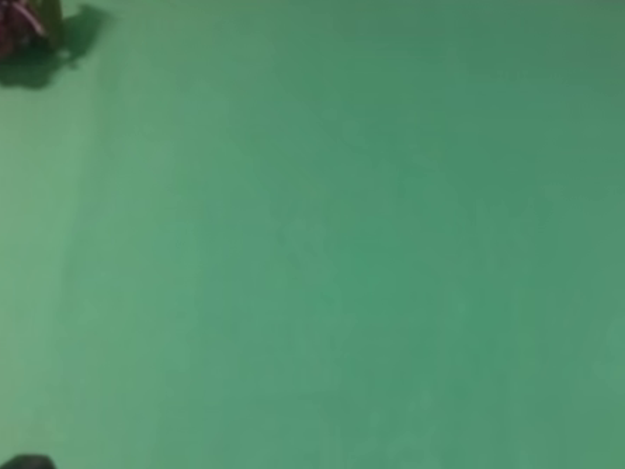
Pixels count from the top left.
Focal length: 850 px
(1) How far from the camera would you say the spot at pixel (153, 125) is?
Solution: approximately 55.5 cm
(2) quick q: the spot at pixel (38, 247) farther from cam than the spot at pixel (193, 409)?
Solution: yes
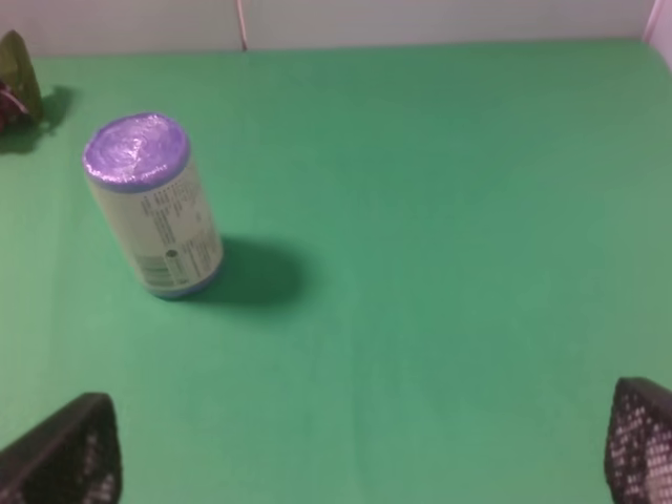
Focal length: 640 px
(3) How far from the camera would you say the spot at pixel (42, 34) is?
Solution: approximately 63.0 cm
(4) quick q: the spot at pixel (291, 118) farther from cam than the spot at pixel (265, 417)?
Solution: yes
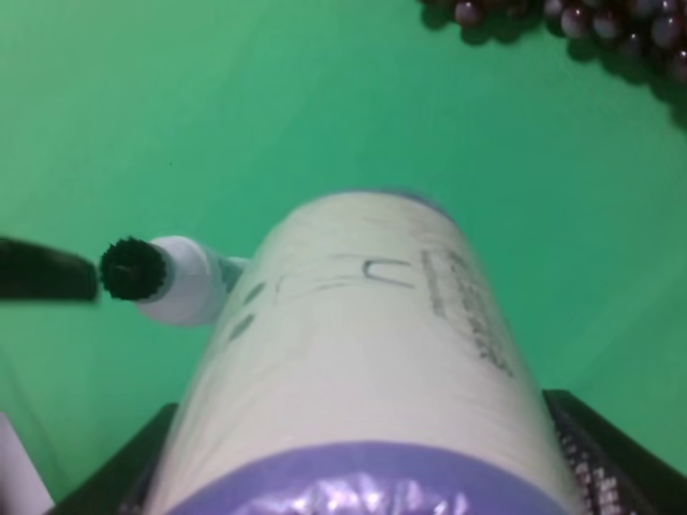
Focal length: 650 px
(5) How far from the camera would you say the spot at pixel (363, 83) is?
Solution: approximately 40.7 cm
(6) quick q: the spot at pixel (193, 313) farther from cam than the spot at pixel (349, 162)?
Solution: no
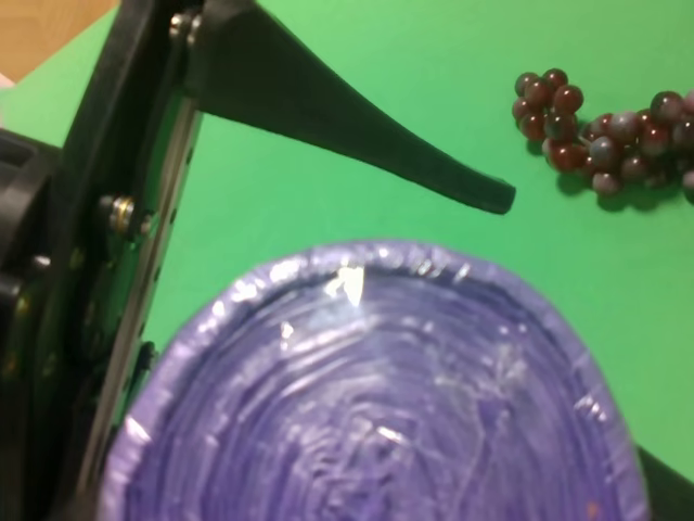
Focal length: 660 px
(7) How far from the camera would you say the spot at pixel (305, 22) is?
Solution: approximately 52.2 cm
(8) quick q: the spot at pixel (283, 148) farther from cam than the spot at pixel (530, 116)?
Solution: yes
